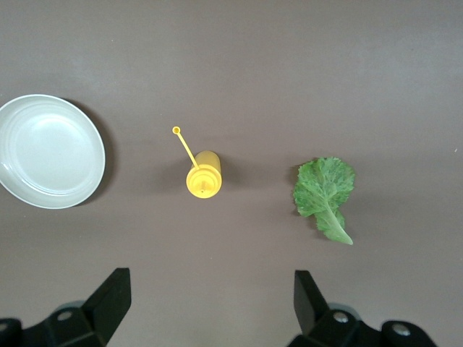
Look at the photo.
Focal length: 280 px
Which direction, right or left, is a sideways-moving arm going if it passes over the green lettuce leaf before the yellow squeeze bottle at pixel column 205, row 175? left
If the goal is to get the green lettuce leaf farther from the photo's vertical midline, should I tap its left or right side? left
